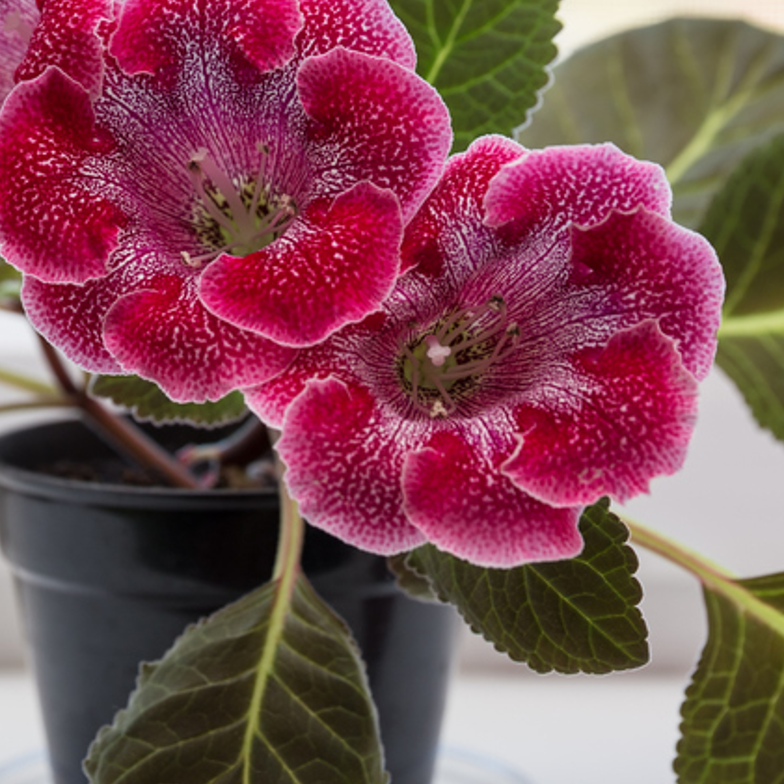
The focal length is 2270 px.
Query: Check whether the width of the crimson flower at 509,362 is under 4 cm. Format: JSON
Result: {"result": false}
Query: Check whether the width of the pink gloxinia flower at 216,172 is under 11 cm. Format: JSON
Result: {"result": true}
Query: Give me the depth of the black plastic pot. Give it in cm. Format: JSON
Result: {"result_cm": 49.3}
